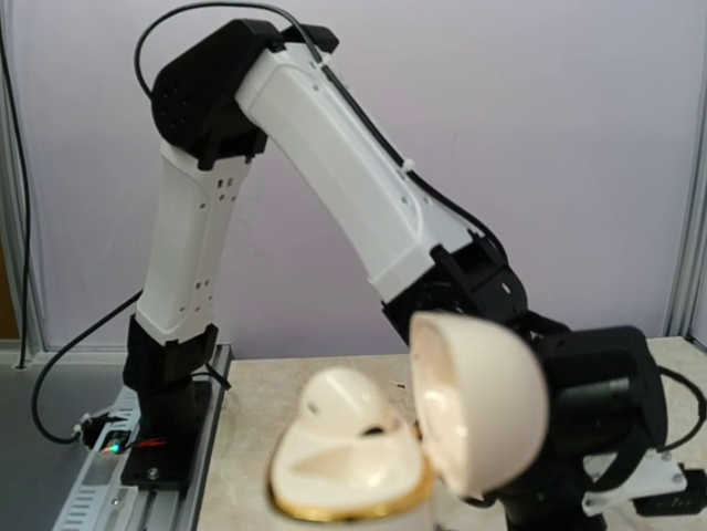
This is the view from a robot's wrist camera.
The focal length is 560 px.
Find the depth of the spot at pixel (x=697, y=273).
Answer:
83.2 cm
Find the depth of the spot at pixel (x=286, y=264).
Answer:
79.3 cm
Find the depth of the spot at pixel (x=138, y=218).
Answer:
75.4 cm
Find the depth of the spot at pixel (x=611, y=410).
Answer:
28.3 cm
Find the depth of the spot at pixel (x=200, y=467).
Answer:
54.9 cm
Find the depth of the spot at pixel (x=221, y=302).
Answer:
80.0 cm
